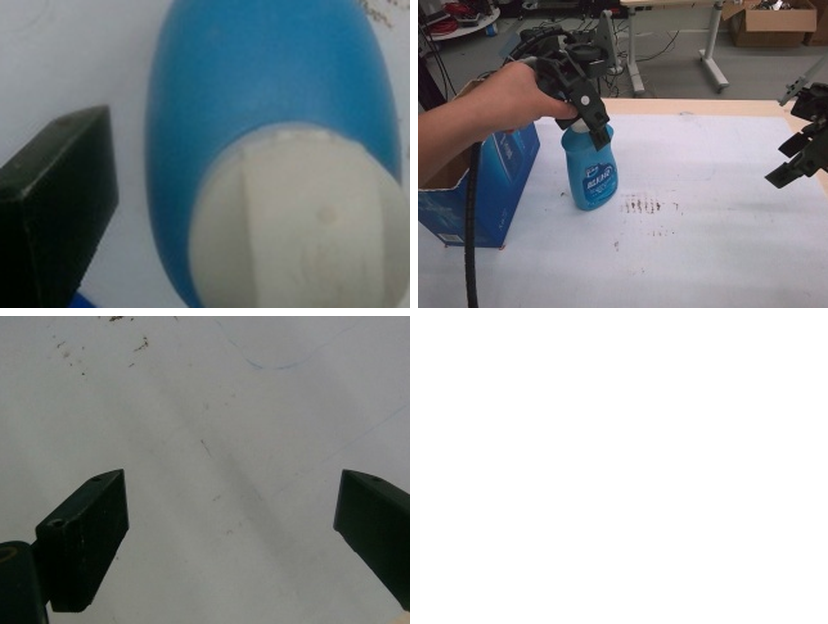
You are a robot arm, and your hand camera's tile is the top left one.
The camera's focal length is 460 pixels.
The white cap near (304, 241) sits two inches from the camera.
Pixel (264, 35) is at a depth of three inches.
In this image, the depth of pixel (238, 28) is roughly three inches.
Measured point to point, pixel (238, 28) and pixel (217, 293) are two inches apart.
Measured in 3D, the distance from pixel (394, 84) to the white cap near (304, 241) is eight inches.
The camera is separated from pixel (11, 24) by nine inches.
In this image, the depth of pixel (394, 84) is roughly ten inches.
